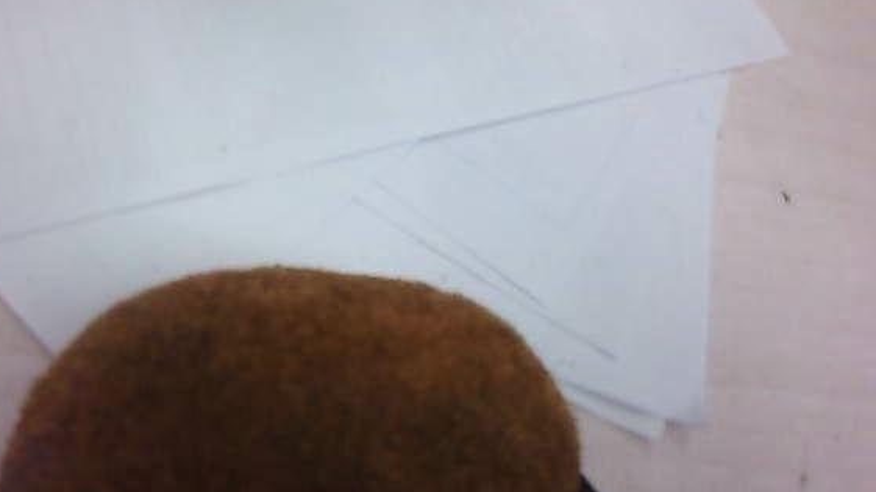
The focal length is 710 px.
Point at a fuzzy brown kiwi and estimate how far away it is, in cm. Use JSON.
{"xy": [286, 424], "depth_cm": 8.0}
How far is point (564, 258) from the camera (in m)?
0.157
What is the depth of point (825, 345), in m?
0.163
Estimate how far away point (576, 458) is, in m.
0.091
